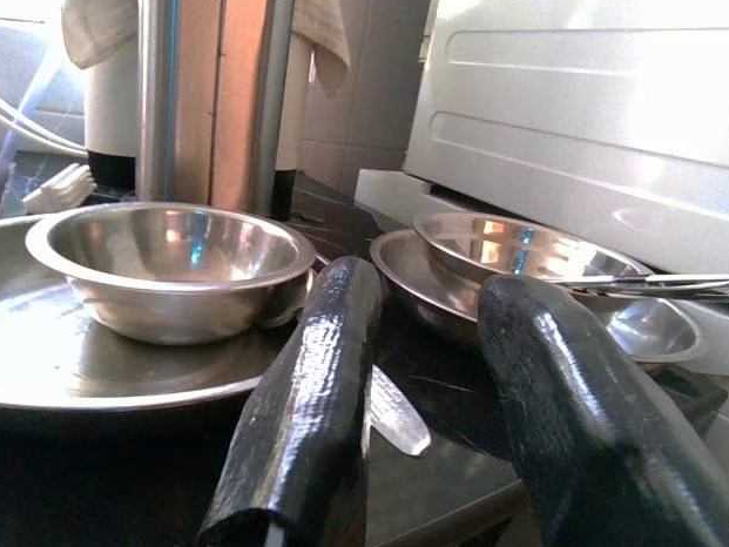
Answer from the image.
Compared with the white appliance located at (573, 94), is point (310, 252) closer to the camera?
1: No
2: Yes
2
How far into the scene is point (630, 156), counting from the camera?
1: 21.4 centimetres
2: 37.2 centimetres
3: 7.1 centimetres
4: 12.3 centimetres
2
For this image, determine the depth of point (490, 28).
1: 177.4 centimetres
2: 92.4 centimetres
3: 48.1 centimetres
3
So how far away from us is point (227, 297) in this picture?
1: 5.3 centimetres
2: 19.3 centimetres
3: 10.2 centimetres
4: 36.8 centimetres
2
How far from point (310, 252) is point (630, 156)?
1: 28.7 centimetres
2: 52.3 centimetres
1
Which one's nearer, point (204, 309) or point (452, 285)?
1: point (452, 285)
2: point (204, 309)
2
